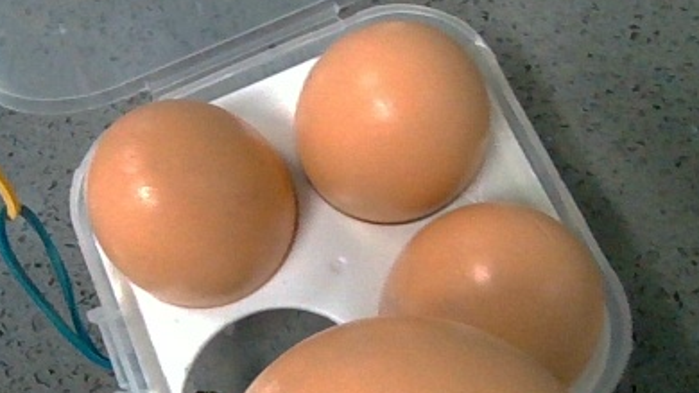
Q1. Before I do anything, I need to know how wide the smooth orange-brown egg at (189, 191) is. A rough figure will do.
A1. 4 cm

